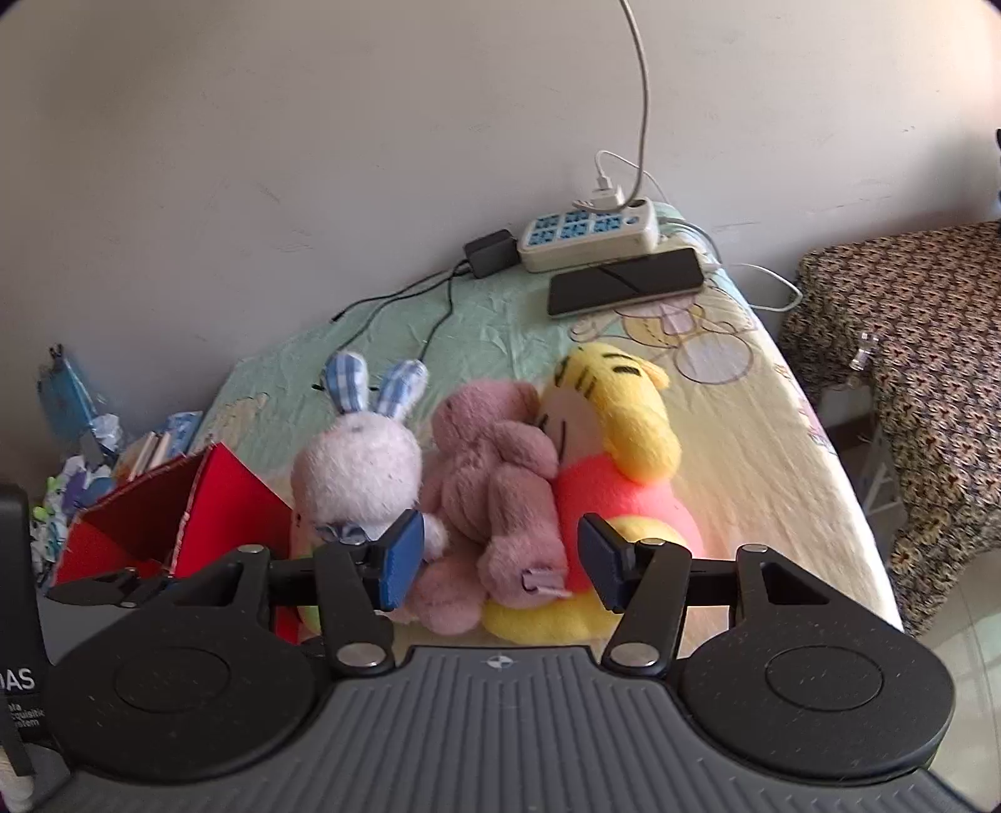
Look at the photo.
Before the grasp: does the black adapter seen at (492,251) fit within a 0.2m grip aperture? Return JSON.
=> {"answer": true}
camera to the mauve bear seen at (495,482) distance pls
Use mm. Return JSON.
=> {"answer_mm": 236}
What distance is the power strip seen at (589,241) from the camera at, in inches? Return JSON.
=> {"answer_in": 19.5}
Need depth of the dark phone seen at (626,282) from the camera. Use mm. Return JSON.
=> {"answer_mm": 457}
